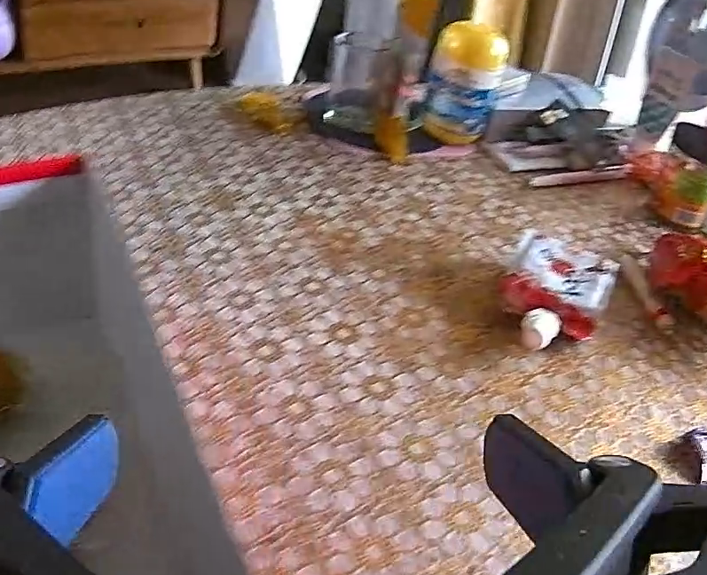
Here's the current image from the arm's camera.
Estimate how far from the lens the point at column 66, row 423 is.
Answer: 11.5 inches
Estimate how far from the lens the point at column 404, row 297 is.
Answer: 16.4 inches
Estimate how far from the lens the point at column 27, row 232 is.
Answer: 11.8 inches
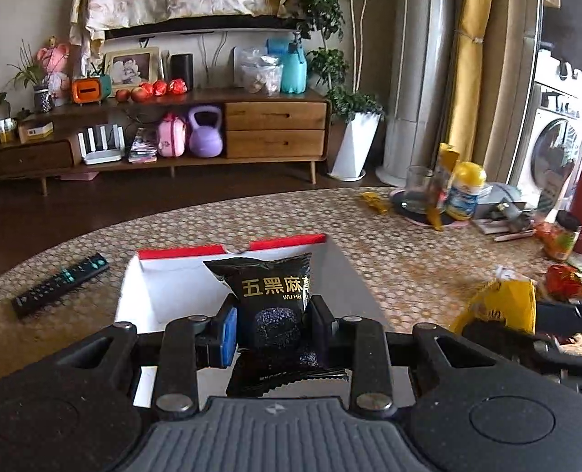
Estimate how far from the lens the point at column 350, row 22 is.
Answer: 58.1 inches
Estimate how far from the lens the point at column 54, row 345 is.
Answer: 12.3 inches
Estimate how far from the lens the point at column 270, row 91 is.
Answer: 60.1 inches
